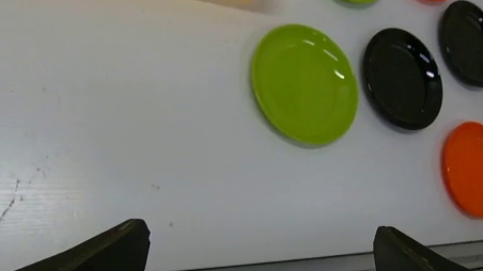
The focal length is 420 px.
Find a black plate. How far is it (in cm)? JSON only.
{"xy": [402, 79], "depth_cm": 60.3}
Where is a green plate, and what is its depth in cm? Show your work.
Position in the image: (302, 78)
Opposite edges: (260, 41), (347, 128)
Span in the image = √((347 - 260)² + (128 - 41)²) = 123 px
Physical span ≈ 14.9 cm
Depth = focal length × physical span / span in the image = 420 × 14.9 / 123 = 50.9 cm
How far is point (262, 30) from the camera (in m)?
0.502
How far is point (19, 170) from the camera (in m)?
0.359
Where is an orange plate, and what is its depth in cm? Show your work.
Position in the image: (476, 170)
Opposite edges: (476, 123), (476, 217)
Span in the image = 217 - 123 = 94 px
Physical span ≈ 15.1 cm
Depth = focal length × physical span / span in the image = 420 × 15.1 / 94 = 67.5 cm
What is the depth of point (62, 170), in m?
0.375
